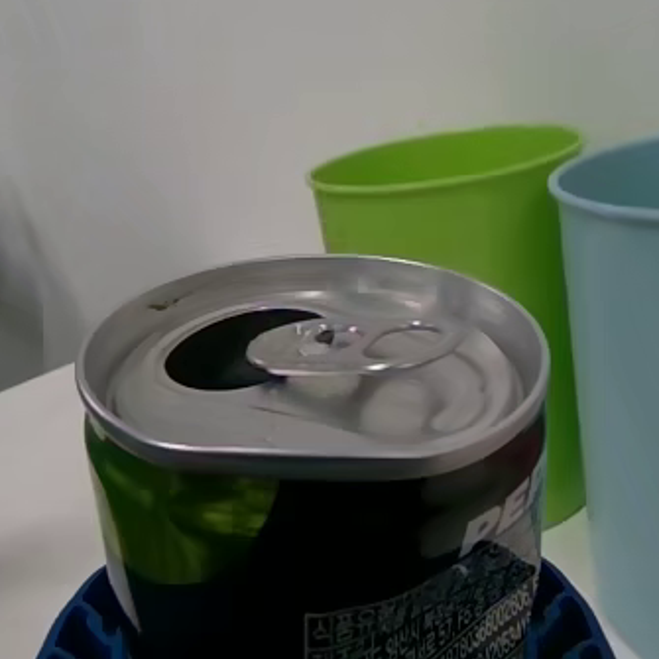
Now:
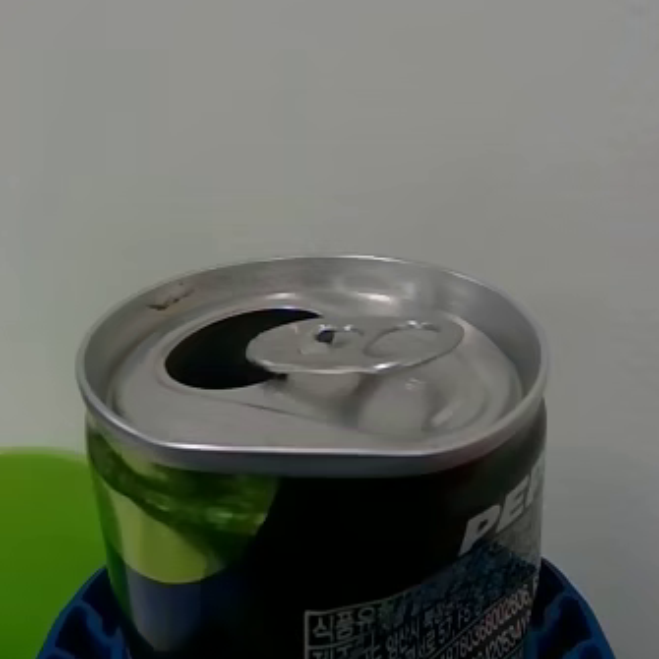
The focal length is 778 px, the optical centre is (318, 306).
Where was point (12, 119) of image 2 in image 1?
out of view
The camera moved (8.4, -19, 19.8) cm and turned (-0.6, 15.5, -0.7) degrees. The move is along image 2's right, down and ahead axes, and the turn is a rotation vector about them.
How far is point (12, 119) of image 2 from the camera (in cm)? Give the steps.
In image 1: out of view, so can't triangulate
Estimated depth ~ 30.0 cm
